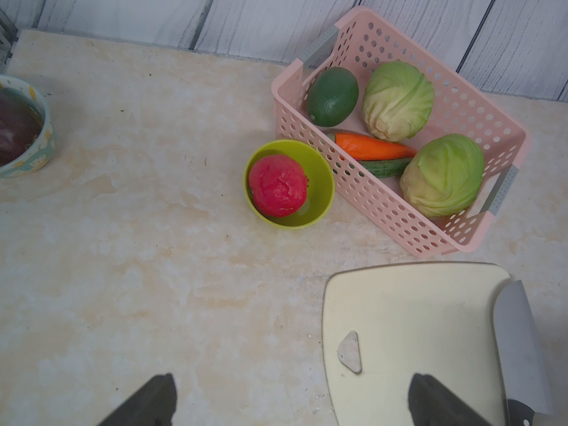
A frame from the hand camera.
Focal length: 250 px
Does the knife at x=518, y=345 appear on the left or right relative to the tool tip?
right
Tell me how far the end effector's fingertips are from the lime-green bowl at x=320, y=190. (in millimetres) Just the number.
257
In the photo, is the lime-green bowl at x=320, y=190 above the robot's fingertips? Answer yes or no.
Yes
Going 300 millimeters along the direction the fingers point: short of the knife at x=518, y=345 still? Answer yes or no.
No
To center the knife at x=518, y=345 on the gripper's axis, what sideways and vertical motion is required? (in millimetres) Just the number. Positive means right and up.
(310, -182)
